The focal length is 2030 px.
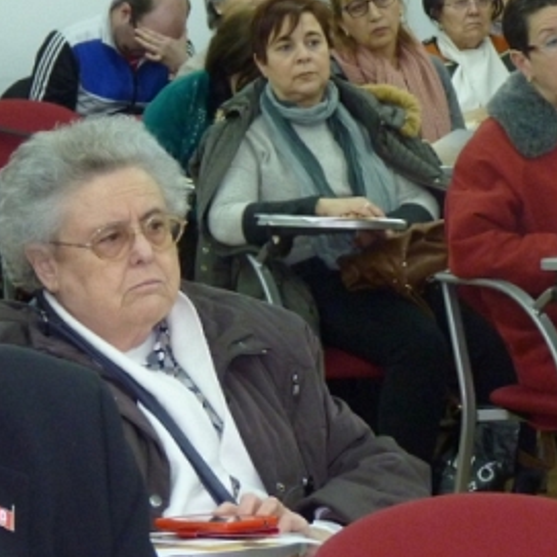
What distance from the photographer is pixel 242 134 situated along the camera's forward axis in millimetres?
5082

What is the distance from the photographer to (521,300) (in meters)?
4.17

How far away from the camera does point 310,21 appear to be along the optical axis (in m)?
5.10

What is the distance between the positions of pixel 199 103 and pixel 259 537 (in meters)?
3.43

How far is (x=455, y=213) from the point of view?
14.4 ft

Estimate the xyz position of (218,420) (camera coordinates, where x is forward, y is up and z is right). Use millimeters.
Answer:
(2722, -190, -80)

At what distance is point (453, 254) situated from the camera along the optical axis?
4.39m

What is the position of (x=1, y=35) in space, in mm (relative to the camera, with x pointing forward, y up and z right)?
(7935, 944, -1077)

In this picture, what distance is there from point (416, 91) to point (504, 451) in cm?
165

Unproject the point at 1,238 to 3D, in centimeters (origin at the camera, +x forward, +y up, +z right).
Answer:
(290, 6, -39)

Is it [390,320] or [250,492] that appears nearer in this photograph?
[250,492]

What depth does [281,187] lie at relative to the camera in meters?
5.02

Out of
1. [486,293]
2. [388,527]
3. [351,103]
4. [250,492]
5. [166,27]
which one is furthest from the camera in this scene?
[166,27]

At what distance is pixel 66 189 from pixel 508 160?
1755mm

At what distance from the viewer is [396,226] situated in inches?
180

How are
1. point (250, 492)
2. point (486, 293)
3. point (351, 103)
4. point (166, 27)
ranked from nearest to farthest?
point (250, 492), point (486, 293), point (351, 103), point (166, 27)

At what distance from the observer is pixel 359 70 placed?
6.17 metres

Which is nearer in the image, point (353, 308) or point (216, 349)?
point (216, 349)

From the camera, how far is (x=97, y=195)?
2.85 m

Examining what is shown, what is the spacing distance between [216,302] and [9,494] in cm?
93

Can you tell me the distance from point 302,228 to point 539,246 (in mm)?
636

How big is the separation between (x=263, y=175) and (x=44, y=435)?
120 inches

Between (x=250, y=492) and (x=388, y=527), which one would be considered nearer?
(x=388, y=527)
